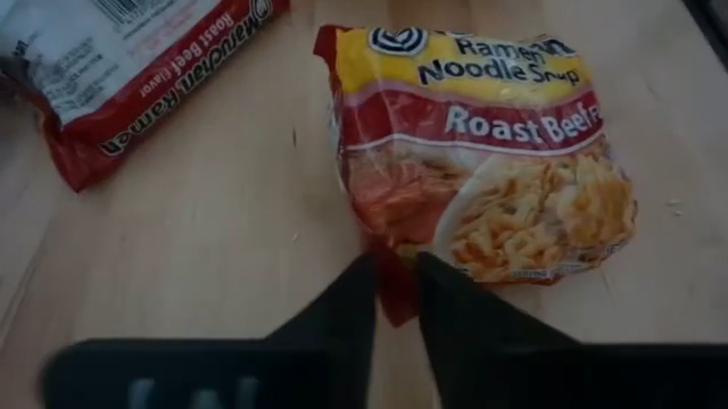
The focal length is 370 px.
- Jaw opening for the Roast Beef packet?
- 0.093 meters
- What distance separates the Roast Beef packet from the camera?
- 0.110 meters
